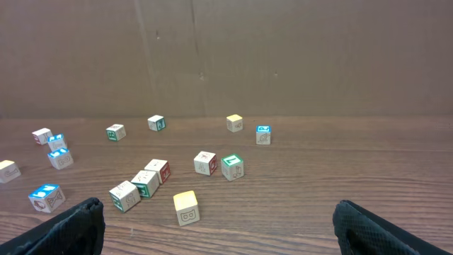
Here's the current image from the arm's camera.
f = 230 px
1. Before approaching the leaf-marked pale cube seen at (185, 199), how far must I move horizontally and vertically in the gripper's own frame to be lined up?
0.056 m to the left; 0.153 m down
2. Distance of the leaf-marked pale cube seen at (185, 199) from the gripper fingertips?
0.240 m
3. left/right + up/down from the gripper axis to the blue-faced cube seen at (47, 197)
0.273 m to the left; 0.174 m down
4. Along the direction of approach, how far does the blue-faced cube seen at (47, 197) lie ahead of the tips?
0.198 m
